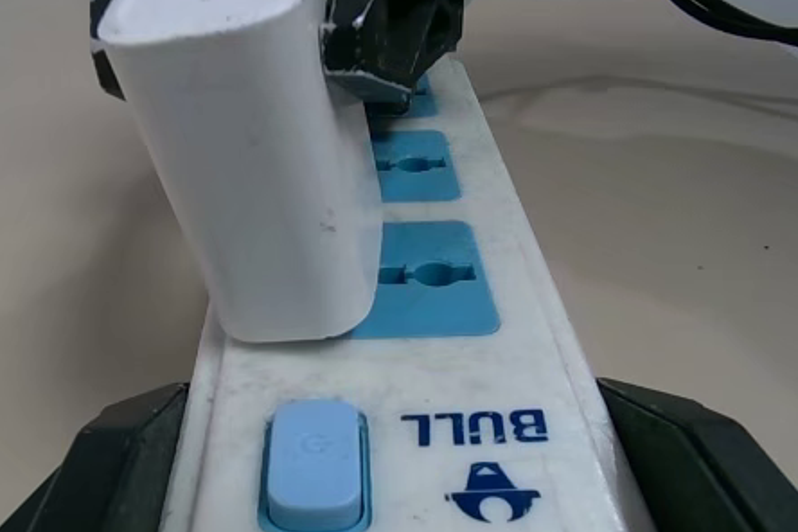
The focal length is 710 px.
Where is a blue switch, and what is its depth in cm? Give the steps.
Location: (313, 495)
Endpoints: (265, 468), (365, 468)
Size in pixels = 365 − 265 = 100 px
Actual size ≈ 1.2 cm
Distance from the camera = focal length × actual size ÷ size in pixels = 710 × 1.2 ÷ 100 = 8.5 cm
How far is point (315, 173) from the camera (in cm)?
8.9
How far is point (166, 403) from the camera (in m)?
0.093
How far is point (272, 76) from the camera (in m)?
0.078
